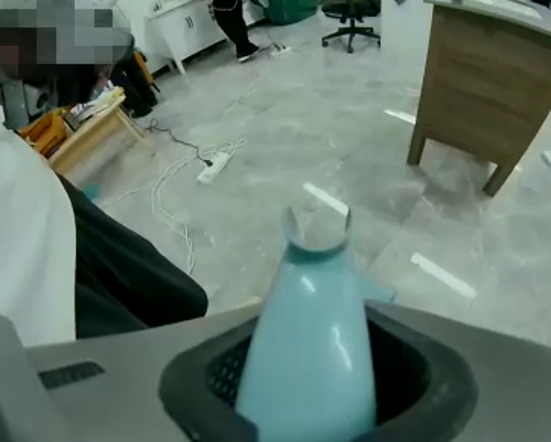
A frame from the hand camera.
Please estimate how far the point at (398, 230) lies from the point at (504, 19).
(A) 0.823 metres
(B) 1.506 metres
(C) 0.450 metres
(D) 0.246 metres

A

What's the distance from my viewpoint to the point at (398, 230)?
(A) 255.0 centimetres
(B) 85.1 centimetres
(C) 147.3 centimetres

B

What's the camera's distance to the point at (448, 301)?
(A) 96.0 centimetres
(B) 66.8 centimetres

B

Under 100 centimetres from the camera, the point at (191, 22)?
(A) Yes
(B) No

B

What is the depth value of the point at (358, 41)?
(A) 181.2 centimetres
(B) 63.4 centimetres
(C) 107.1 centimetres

A

